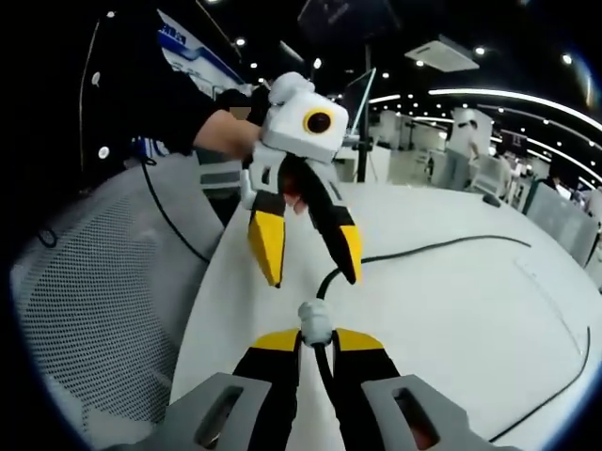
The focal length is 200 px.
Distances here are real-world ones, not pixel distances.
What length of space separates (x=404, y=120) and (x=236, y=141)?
20.763 feet

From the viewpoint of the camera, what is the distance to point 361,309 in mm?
199

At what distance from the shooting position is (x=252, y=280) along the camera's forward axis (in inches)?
9.28

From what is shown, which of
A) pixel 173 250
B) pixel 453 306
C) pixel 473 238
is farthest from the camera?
pixel 473 238

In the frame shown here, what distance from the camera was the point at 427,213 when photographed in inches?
16.92

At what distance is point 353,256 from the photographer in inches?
5.67

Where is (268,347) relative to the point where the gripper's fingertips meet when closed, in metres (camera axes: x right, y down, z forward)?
(-0.022, -0.010, -0.047)

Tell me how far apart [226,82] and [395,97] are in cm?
455.8

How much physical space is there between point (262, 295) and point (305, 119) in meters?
0.19

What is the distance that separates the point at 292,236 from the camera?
1.082ft

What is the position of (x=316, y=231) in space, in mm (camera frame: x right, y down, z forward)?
(15, -1, 343)

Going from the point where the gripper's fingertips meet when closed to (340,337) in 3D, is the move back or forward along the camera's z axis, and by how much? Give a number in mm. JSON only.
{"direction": "back", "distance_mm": 31}

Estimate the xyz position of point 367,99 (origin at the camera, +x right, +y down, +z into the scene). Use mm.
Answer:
(184, -412, 495)

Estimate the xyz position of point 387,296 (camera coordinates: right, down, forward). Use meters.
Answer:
(0.094, 0.076, 0.213)

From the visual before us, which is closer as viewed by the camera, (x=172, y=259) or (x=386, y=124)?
(x=172, y=259)

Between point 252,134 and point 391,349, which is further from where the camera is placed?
point 252,134

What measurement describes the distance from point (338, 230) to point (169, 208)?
9.25 inches

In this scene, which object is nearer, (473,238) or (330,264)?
(330,264)

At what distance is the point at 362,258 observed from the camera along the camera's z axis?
0.27 m

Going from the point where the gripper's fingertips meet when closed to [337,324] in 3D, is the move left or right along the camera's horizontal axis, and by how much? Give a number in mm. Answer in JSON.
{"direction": "right", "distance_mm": 26}

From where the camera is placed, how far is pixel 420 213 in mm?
425

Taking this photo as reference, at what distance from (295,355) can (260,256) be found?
0.234 feet

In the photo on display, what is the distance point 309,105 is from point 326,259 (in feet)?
0.65

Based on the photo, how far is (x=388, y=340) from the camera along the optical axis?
6.35 inches

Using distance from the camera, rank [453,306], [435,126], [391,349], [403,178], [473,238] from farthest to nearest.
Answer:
1. [435,126]
2. [403,178]
3. [473,238]
4. [453,306]
5. [391,349]

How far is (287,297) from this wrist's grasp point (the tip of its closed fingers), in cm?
9.3

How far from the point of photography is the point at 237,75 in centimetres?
331.8
